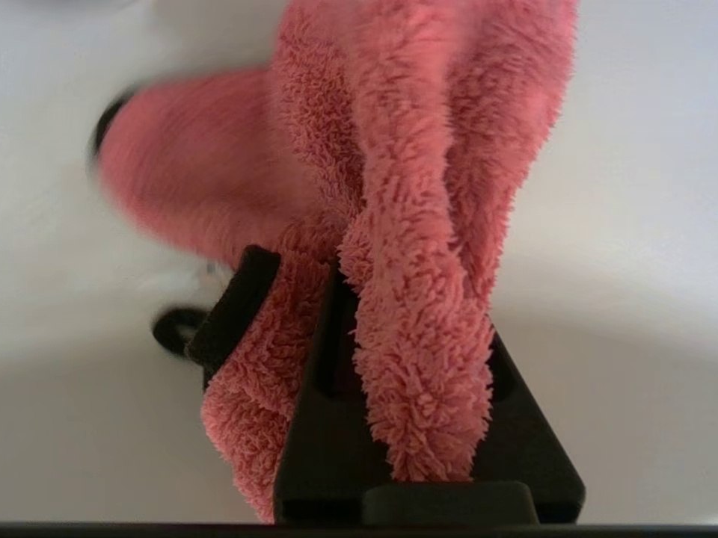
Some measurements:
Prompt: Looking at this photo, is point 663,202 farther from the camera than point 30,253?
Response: Yes

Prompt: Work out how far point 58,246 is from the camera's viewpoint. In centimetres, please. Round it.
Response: Around 18cm.

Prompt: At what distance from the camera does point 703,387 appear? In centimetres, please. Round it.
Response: Depth: 20cm.

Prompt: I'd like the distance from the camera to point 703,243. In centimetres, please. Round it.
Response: The camera is 21cm from point 703,243.

